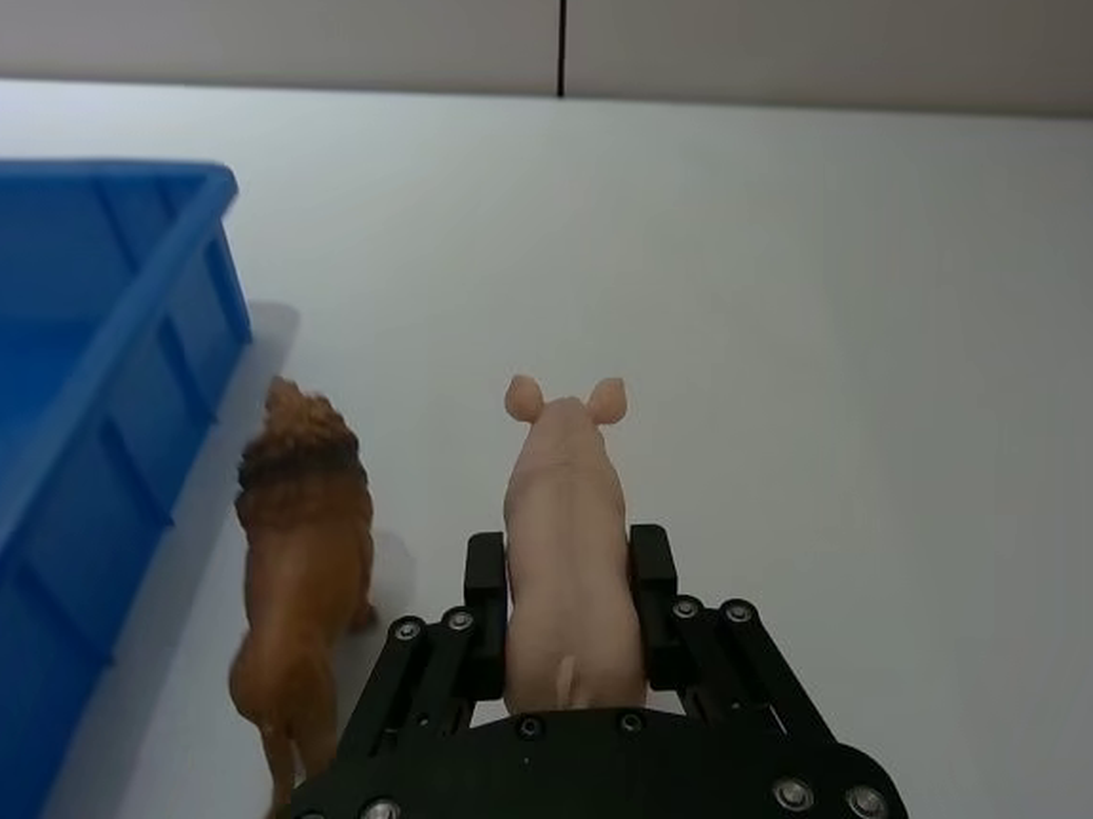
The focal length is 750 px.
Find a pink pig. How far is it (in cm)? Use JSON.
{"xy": [567, 458], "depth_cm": 17.3}
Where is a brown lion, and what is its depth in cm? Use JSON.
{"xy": [303, 534], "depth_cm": 18.2}
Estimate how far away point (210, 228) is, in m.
0.257
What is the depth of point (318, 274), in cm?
35.4
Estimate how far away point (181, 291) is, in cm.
24.5
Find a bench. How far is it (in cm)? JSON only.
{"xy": [854, 285], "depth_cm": 35.2}
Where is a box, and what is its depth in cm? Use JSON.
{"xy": [56, 458], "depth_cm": 17.7}
